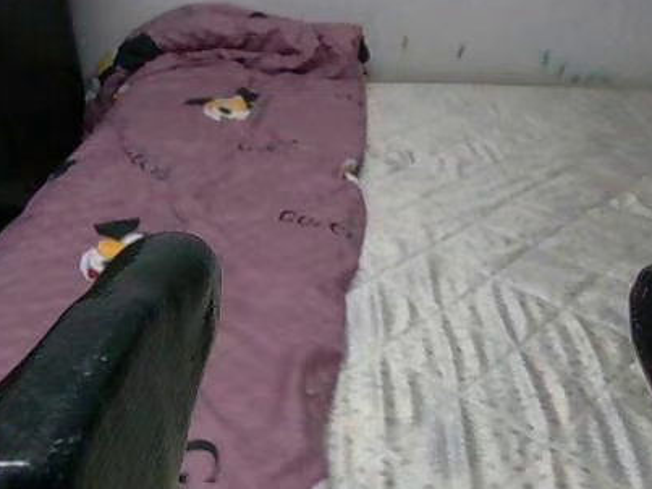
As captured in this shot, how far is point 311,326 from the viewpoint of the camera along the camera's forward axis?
644 millimetres

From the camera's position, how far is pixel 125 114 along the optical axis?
3.680 feet

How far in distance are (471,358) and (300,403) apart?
192 millimetres

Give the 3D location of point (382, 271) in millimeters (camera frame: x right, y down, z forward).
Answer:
(66, 31, 774)

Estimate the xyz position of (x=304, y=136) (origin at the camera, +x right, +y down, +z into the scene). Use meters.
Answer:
(-0.033, -0.170, 1.046)

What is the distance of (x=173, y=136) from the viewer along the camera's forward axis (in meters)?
1.040

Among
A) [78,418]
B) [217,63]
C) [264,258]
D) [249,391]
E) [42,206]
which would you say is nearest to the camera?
[78,418]

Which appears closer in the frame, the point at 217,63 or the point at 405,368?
the point at 405,368

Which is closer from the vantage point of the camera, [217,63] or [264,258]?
[264,258]

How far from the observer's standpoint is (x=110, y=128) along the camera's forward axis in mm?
1068

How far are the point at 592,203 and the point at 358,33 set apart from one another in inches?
23.27

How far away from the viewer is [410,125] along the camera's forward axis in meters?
1.166

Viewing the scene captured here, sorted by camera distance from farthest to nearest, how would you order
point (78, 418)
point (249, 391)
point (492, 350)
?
point (492, 350) > point (249, 391) > point (78, 418)

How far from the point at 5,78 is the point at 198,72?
0.318 meters

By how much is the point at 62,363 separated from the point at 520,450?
53.5 centimetres

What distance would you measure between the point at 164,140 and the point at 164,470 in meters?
0.987

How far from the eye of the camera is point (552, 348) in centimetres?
64.9

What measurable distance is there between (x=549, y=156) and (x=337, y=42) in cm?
46.7

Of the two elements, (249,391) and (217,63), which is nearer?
(249,391)

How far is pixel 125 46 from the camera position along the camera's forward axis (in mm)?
1305

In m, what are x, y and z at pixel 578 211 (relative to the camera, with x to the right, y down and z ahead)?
(0.353, -0.047, 0.894)

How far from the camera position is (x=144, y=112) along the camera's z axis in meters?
1.126

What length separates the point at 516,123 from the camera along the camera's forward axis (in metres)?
1.180
